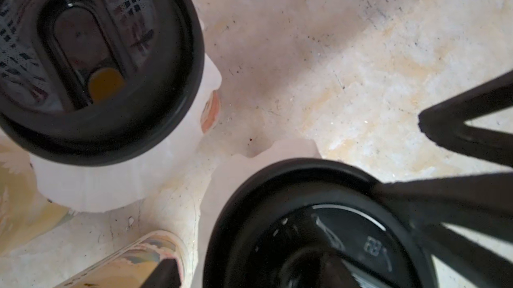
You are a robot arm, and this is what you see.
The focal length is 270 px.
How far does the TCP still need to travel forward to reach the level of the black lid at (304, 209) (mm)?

12 mm

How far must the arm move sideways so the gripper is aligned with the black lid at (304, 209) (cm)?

2.0 cm right

